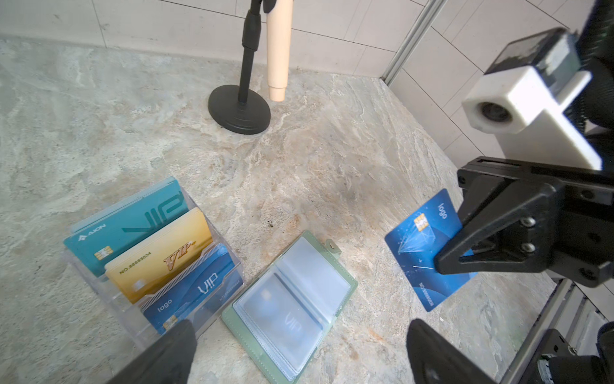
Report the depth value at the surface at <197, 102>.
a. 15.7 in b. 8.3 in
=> a
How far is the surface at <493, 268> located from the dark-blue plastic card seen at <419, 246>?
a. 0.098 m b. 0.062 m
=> b
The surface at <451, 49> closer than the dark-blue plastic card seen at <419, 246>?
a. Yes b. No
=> b
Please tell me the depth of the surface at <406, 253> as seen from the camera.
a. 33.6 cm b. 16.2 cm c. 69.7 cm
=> b
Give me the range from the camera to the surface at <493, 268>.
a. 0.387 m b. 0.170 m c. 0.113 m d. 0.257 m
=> b
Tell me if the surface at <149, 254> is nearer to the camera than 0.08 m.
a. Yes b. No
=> b
